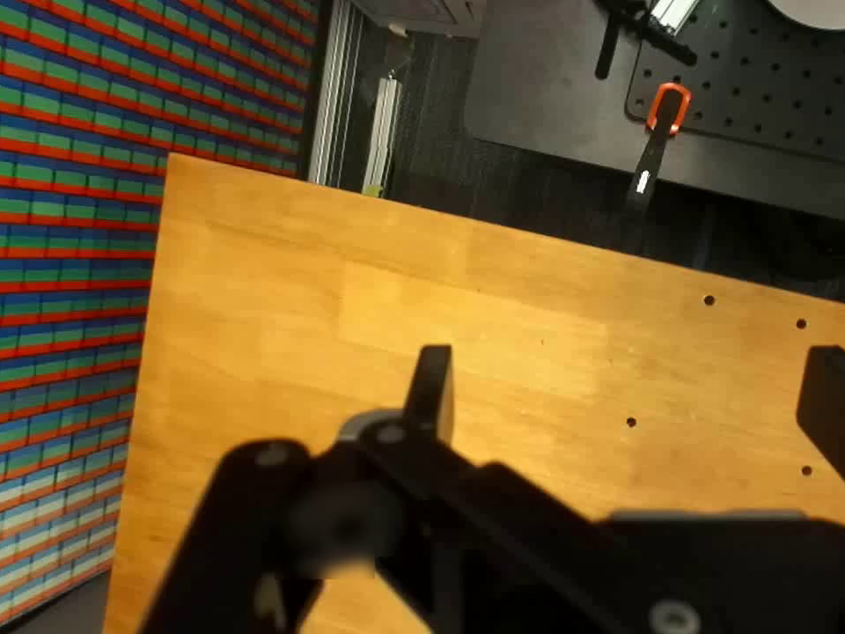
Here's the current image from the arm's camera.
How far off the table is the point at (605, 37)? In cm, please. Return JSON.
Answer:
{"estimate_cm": 0.0}
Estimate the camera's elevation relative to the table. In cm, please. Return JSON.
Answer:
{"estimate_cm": 60.7}
